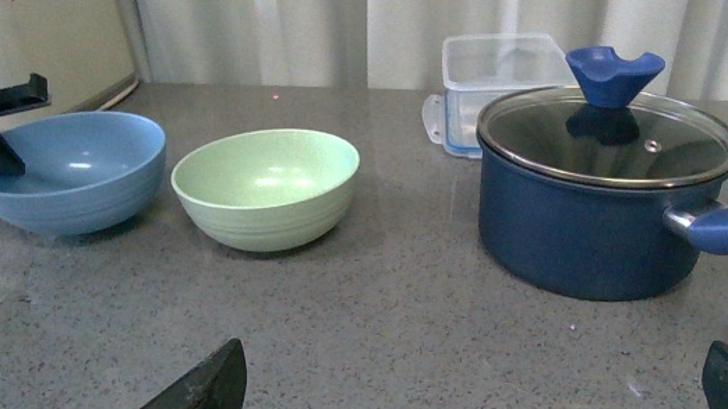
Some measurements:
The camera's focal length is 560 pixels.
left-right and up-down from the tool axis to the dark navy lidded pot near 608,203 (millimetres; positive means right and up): 100, -76
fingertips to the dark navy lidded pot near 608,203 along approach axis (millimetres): 208
